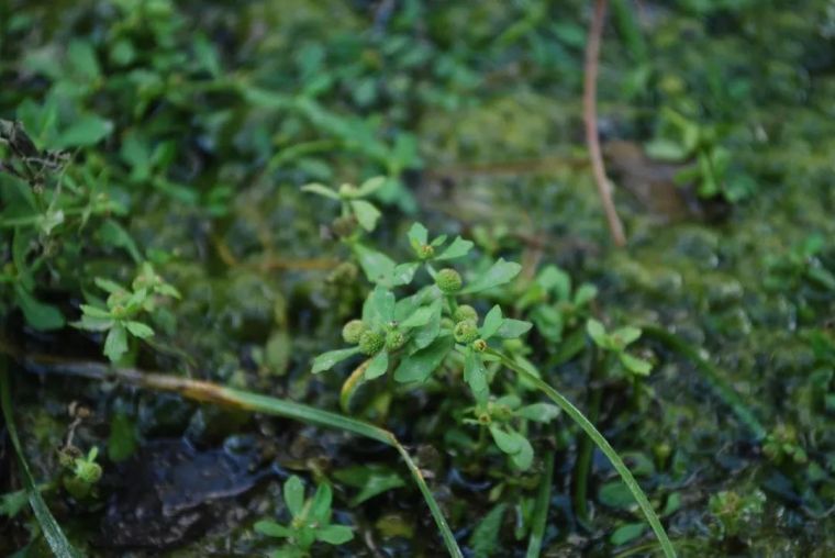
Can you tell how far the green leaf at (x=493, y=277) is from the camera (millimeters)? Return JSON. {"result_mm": 320}
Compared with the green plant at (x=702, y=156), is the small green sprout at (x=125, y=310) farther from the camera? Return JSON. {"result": false}
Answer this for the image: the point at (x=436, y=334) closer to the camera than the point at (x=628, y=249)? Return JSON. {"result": true}
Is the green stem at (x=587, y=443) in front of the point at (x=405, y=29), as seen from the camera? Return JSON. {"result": true}
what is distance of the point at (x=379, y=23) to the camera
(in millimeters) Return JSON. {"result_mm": 434}
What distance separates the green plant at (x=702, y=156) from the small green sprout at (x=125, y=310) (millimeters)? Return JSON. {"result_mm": 162}
